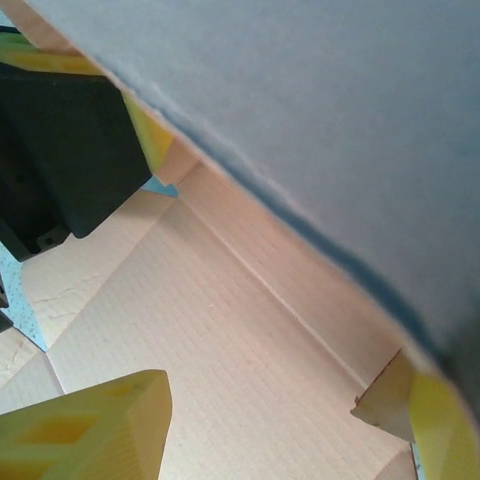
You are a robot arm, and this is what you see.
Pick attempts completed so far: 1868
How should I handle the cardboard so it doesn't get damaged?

Hold it gently by its edges and avoid bending or crushing it.

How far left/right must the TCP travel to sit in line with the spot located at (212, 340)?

Left by 3.1 centimetres

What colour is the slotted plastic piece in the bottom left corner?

It is yellow.

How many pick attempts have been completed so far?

1868 pick attempts

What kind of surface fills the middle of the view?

It is a plain brown cardboard surface with visible fold lines.

